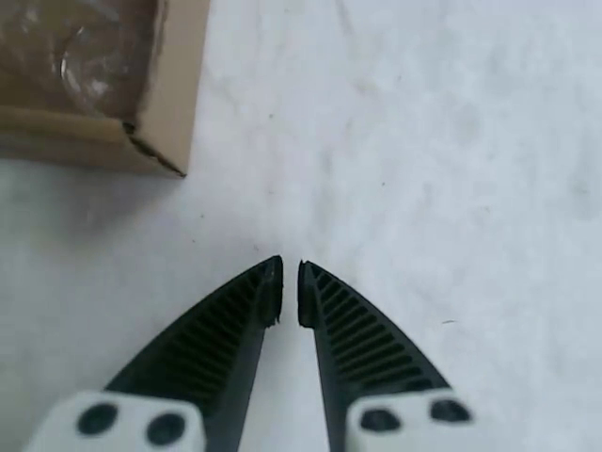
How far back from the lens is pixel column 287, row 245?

Around 0.153 meters.

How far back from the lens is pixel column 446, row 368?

Around 0.152 meters.

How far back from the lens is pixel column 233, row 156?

Around 0.153 meters.

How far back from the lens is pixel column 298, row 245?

Around 0.153 meters.

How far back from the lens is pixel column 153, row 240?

Around 0.150 meters.

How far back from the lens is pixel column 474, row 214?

Around 0.155 meters.

